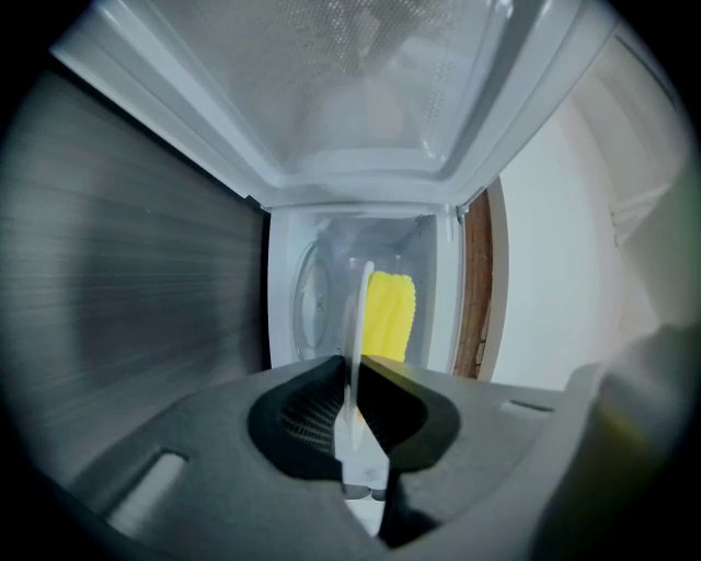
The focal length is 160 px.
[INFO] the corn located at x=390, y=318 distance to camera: 13.2 cm
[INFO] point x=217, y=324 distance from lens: 13.3 cm
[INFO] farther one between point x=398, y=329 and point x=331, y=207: point x=331, y=207
